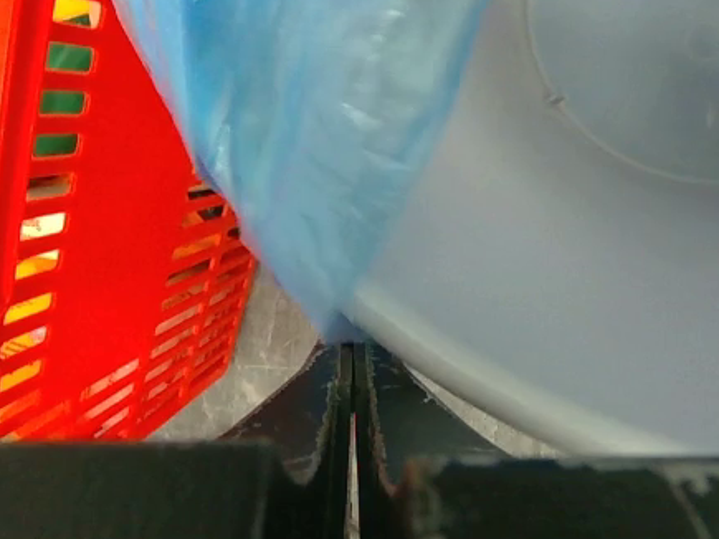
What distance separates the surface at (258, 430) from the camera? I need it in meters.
~0.085 m.

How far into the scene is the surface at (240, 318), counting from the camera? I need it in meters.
~0.441 m.

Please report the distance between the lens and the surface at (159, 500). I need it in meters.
~0.032 m.

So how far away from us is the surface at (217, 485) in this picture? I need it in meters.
~0.033 m.

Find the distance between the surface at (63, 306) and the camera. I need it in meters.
~0.264 m.

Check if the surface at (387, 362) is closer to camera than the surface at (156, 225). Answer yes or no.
Yes.

